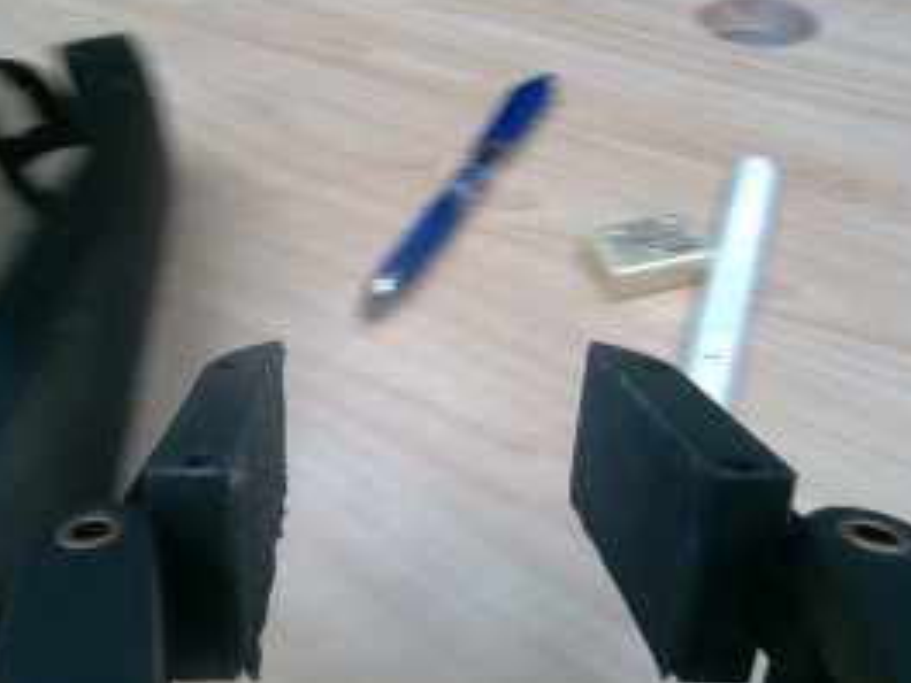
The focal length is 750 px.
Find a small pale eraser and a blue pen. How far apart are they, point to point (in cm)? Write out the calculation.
Small pale eraser: at (650, 253), depth ≈ 22.6 cm
Blue pen: at (512, 122), depth ≈ 28.1 cm
Offset in the image plane ≈ 6.5 cm
Depth offset = 28.1 − 22.6 = 5.5 cm
Straight-line distance = √(offset in the image plane² + depth offset²) = √(6.5² + 5.5²) = 8.5 cm
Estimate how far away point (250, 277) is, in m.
0.250
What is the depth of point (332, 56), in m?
0.341
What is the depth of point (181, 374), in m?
0.226
